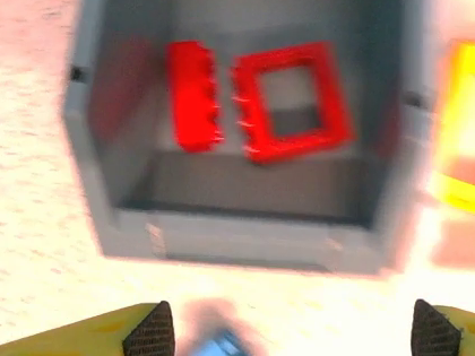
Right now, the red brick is 19.3 cm from the gripper tips.
